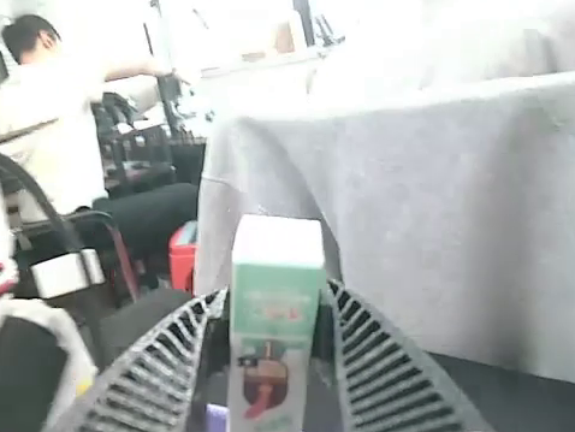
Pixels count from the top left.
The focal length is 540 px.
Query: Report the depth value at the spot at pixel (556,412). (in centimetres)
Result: 40.6
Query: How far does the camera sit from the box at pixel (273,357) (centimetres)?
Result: 12.0
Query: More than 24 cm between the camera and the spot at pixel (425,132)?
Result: Yes.
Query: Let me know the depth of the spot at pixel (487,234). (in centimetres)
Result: 48.8
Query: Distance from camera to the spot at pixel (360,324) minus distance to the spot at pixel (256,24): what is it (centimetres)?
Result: -245.7
